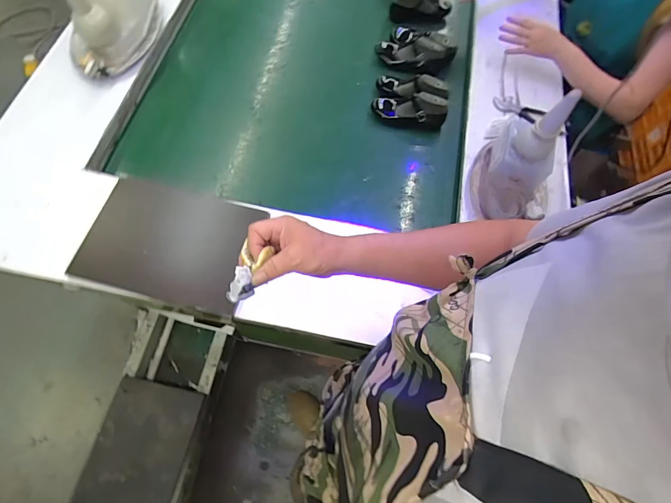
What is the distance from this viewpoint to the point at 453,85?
0.965 m

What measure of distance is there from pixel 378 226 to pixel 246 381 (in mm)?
830

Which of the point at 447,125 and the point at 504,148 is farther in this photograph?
the point at 447,125

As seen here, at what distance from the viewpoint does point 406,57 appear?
1.018m

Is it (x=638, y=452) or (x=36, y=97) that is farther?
(x=36, y=97)

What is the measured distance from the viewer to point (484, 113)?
931 mm

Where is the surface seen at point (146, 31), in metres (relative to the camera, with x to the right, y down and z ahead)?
(-0.493, -0.575, 0.970)

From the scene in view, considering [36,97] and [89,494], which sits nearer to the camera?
[36,97]

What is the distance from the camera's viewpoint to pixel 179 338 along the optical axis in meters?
1.195

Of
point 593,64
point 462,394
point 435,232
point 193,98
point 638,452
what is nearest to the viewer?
point 638,452

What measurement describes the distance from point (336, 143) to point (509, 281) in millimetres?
739

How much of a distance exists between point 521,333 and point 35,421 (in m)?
1.694

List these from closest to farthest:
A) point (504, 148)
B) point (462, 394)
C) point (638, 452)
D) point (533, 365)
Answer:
point (638, 452) < point (533, 365) < point (462, 394) < point (504, 148)

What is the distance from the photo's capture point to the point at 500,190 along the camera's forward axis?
781 mm

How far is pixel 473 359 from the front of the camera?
254 mm

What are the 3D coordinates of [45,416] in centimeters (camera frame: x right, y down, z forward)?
(-103.6, 58.8, 132.7)

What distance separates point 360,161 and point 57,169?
710 millimetres

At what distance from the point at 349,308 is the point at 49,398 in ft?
4.263

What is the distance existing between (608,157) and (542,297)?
1.362 m

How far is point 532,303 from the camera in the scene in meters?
0.240

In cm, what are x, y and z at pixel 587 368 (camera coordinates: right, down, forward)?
(12.0, 5.6, 17.7)

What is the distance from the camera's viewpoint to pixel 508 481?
0.181 m

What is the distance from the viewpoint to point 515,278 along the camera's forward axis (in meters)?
0.279
